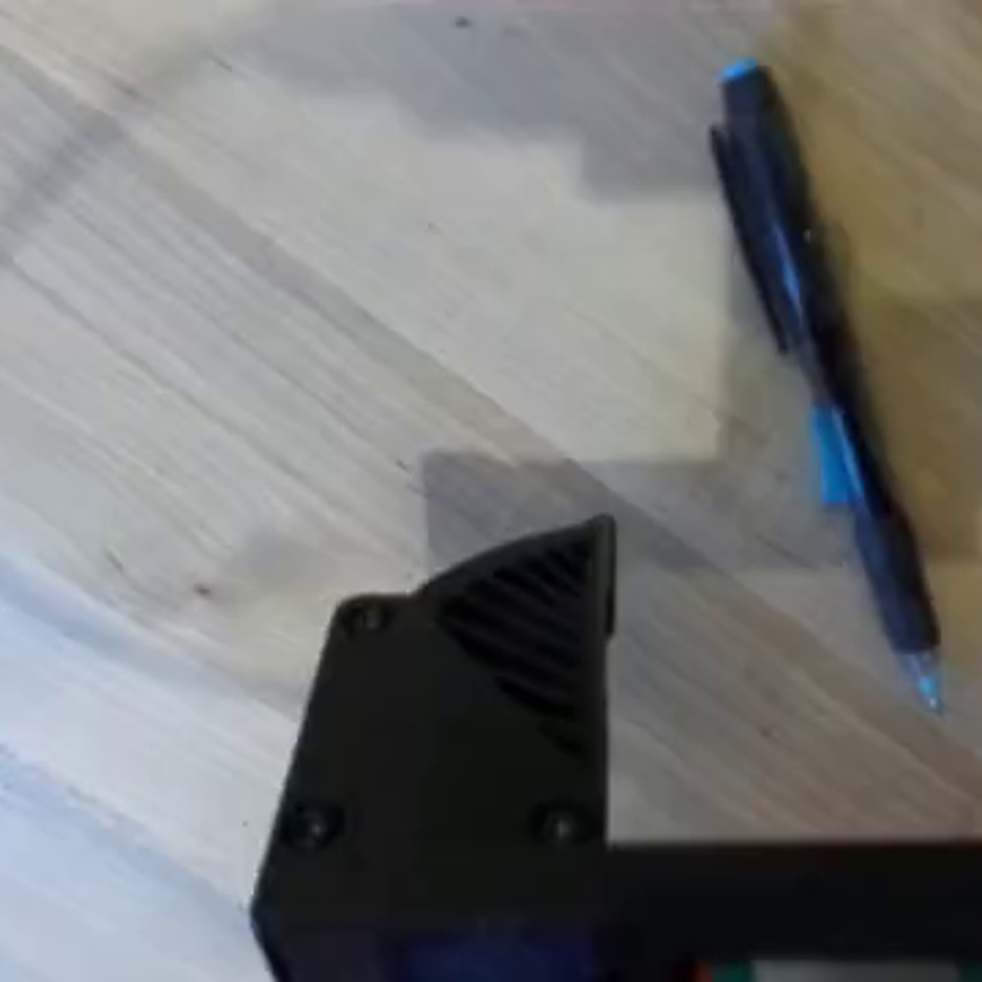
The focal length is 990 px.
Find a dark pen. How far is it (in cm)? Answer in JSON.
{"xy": [754, 148], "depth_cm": 19.6}
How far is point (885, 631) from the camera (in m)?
0.229
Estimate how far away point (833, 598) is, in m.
0.227
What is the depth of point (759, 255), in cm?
20.3
